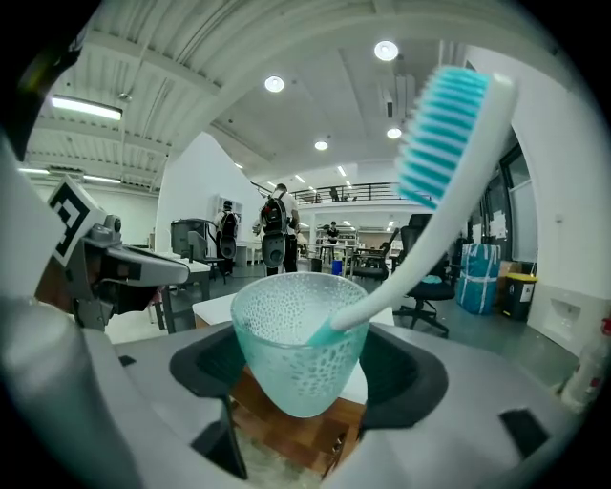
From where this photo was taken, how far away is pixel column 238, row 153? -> 6.08 m.
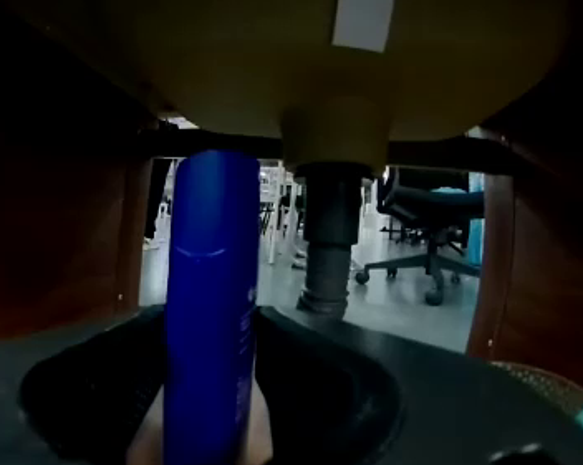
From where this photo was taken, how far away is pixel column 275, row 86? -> 0.13 m.
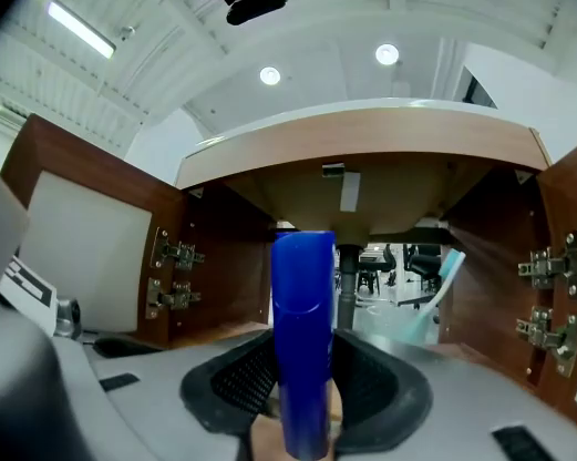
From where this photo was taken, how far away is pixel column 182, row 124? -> 3.08 m.
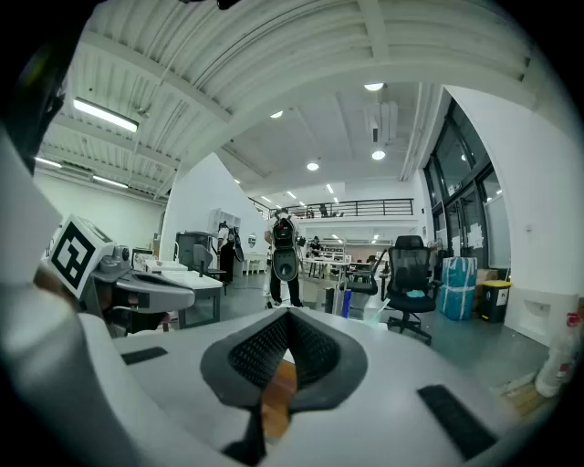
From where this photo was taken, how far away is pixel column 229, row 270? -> 2.91 m.
